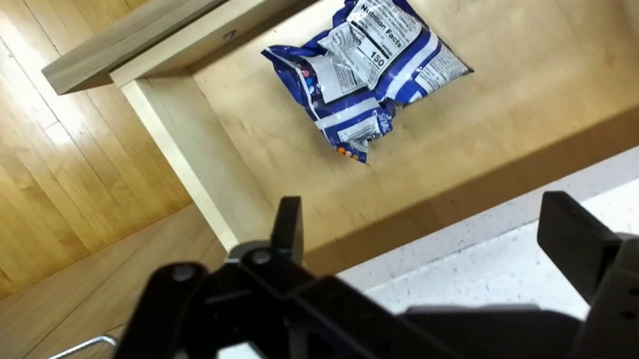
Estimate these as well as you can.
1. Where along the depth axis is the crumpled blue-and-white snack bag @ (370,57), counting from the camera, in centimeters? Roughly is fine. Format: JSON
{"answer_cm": 32}
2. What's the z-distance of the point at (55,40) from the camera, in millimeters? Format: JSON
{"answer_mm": 1200}
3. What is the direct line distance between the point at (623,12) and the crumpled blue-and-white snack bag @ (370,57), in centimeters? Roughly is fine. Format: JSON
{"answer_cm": 20}
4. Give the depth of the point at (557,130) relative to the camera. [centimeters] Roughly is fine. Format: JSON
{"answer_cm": 37}
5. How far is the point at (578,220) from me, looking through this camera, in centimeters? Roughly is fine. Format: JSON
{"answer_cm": 13}
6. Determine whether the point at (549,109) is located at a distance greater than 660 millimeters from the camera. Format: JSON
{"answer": false}
